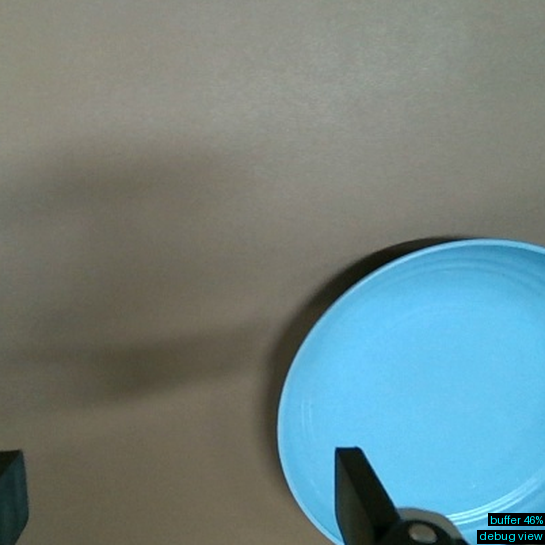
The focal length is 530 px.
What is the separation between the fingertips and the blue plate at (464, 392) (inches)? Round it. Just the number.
8
